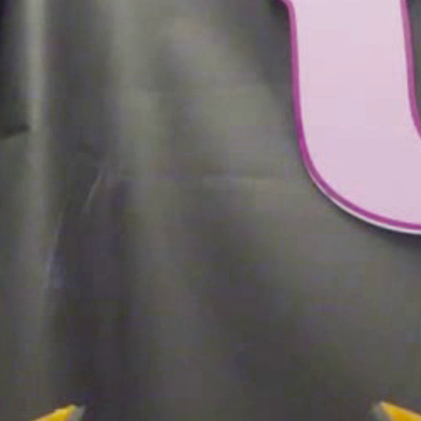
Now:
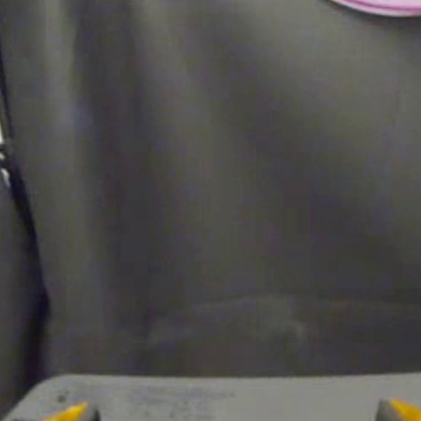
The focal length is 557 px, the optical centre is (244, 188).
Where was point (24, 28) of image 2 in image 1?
[2, 219]
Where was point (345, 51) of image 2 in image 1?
[361, 274]
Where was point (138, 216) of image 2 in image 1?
out of view
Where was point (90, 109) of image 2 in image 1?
[67, 318]
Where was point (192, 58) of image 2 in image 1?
[188, 269]
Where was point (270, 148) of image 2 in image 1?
[268, 377]
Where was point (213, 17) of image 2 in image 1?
[216, 224]
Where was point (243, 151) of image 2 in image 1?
[237, 378]
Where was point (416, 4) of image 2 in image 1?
out of view
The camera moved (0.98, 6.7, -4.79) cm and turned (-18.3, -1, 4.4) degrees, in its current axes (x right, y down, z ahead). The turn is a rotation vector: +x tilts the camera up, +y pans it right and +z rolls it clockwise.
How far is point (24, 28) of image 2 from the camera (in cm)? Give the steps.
Match in image 1: (2, 219)
Lens distortion: too large to triangulate
Estimated depth ~ 41.3 cm
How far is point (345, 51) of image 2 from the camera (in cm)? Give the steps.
Match in image 1: (361, 274)
Lens distortion: too large to triangulate
Estimated depth ~ 44.5 cm
